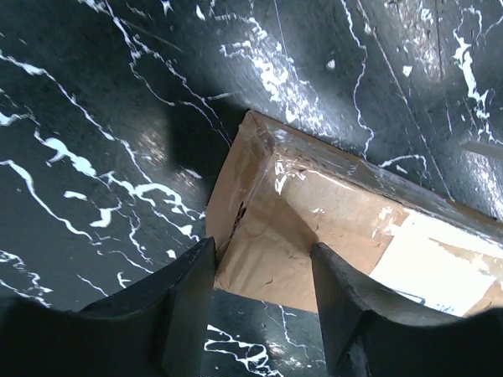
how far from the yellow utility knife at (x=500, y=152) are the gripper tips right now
0.201 meters.
